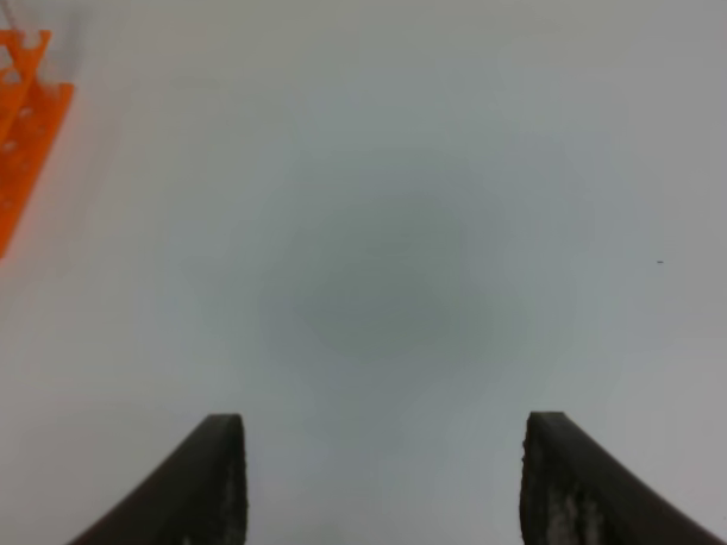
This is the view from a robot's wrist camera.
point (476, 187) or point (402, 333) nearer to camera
Point (402, 333).
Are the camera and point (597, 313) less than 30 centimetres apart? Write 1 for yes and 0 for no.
0
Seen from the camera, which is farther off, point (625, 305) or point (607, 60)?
Point (607, 60).
